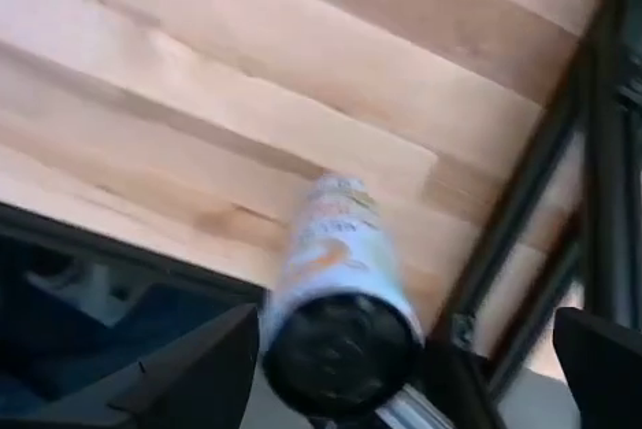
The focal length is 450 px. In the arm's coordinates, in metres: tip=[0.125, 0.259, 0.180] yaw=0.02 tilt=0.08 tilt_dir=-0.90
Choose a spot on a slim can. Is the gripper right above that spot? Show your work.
Slim can: at (337, 296)
Spot straight below the gripper: (375, 150)
Error right in the image ≈ -0.020 m
Error up in the image ≈ -0.012 m
Image right, in the arm's axes = (cos(yaw), sin(yaw)) = (cos(0.02), sin(0.02)) = (1.000, 0.020)
Image up, in the arm's axes = (-sin(yaw), cos(yaw)) = (-0.020, 1.000)
Move = error right × image right + error up × image up = -0.020 × (1.000, 0.020) + (-0.012) × (-0.020, 1.000) = (-0.020, -0.012) m
Target = tip + move = (0.125, 0.259) + (-0.020, -0.012) = (0.105, 0.247) m
Distance to move = √((-0.020)² + (-0.012)²) = 0.023 m
Lined up (within 0.02 m)? 0.023 ≥ 0.02, so no
